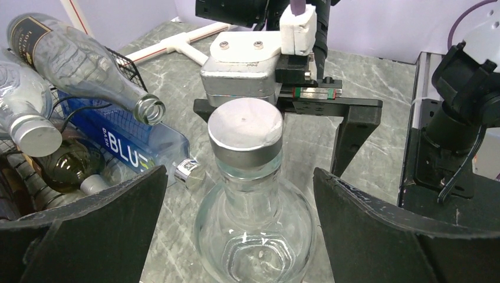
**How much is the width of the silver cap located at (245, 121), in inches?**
1.2 inches

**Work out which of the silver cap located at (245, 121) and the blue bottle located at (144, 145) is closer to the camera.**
the silver cap

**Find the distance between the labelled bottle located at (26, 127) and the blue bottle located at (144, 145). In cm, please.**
11.7 centimetres

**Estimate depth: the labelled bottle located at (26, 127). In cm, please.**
22.9 centimetres

